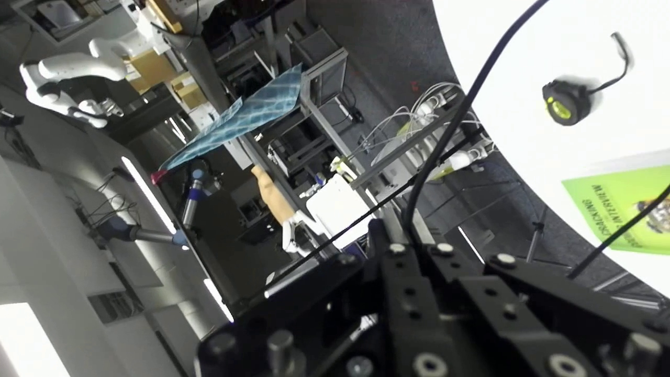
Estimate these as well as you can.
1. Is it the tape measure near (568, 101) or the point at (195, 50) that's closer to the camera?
That would be the tape measure near (568, 101).
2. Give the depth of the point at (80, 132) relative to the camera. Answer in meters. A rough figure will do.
The point at (80, 132) sits about 5.4 metres away.
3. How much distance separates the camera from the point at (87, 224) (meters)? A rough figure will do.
Its depth is about 4.4 metres.
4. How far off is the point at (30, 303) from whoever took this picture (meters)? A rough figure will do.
I'd estimate 2.9 metres.
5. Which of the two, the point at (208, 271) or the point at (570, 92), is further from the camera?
The farther one is the point at (208, 271).
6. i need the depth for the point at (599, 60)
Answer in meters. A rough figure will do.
About 0.6 metres from the camera.
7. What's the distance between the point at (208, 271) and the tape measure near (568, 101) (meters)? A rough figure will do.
It's about 5.5 metres.
